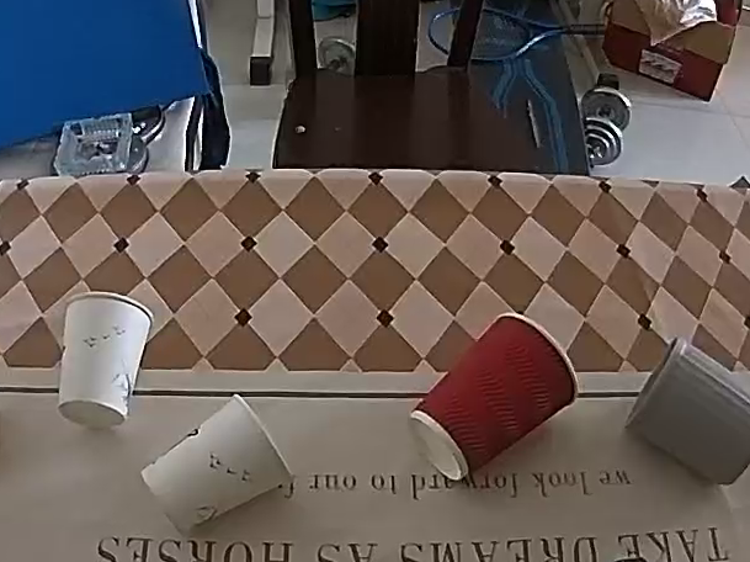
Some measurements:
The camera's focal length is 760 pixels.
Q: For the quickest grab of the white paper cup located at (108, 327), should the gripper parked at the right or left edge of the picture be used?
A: left
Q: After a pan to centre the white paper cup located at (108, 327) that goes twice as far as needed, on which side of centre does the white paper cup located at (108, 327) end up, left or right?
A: right
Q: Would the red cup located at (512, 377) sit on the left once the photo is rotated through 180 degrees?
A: yes
